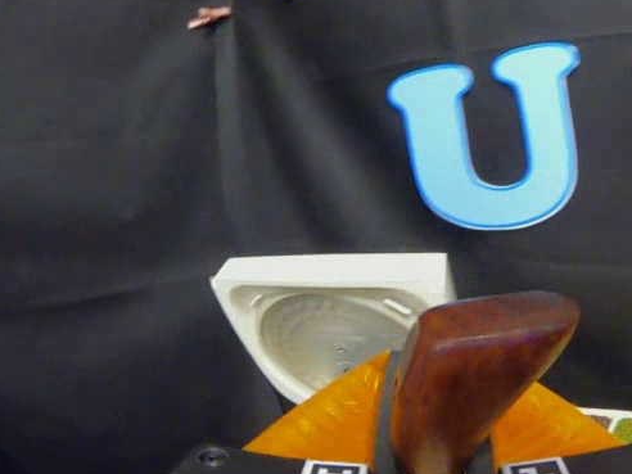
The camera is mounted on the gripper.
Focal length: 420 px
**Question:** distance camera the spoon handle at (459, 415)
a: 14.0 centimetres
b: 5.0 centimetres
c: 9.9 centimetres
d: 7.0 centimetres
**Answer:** d

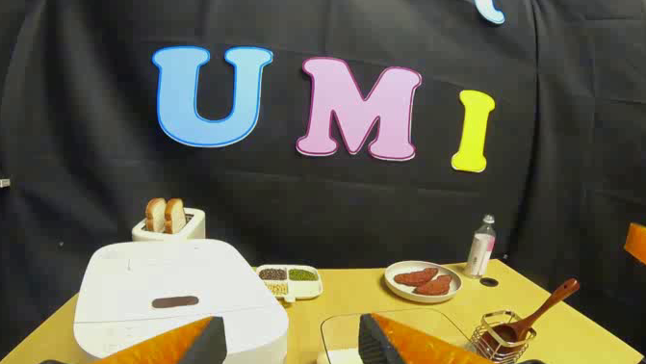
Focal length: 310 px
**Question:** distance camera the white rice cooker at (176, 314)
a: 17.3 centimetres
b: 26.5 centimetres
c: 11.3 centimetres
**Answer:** b

